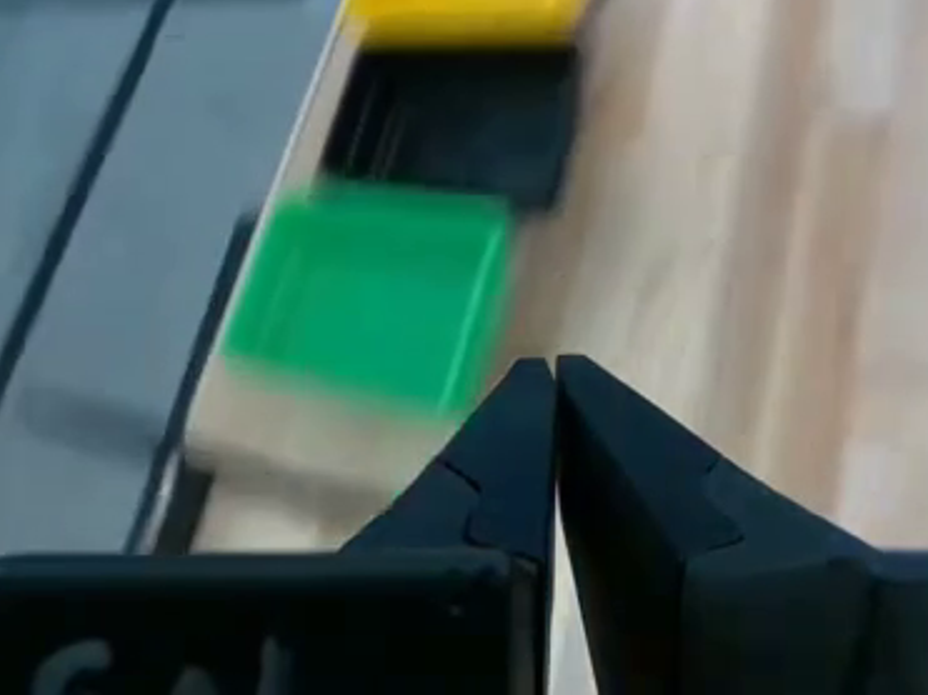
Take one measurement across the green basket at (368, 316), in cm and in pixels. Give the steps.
Actual size ≈ 12.7 cm
Edges: (345, 394), (400, 191)
Size in the image = √((400 - 345)² + (394 - 191)²) = 210 px
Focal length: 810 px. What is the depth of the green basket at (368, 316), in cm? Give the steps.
Depth = focal length × actual size / size in the image = 810 × 12.7 / 210 = 49.0 cm
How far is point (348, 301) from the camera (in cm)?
52.4
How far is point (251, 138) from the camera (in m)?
1.876
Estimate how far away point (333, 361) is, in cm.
51.4
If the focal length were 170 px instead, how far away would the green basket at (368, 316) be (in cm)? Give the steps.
Depth = focal length × actual size / size in the image = 170 × 12.7 / 210 = 10.3 cm
